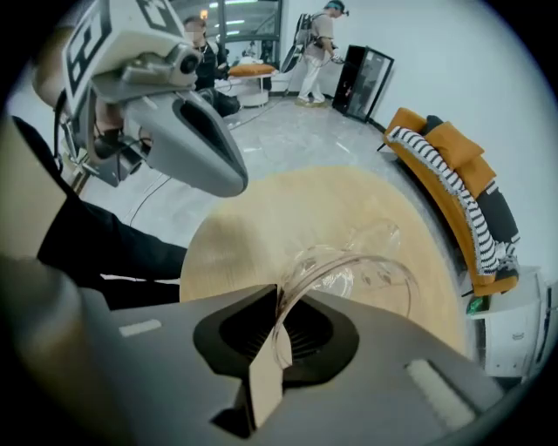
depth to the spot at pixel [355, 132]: 127 centimeters
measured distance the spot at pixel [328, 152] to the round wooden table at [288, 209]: 106 centimeters
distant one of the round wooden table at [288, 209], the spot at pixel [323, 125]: the spot at pixel [323, 125]
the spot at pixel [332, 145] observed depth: 108 centimeters
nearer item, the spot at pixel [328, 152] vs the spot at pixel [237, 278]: the spot at pixel [237, 278]
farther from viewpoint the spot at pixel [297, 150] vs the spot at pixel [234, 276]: the spot at pixel [297, 150]
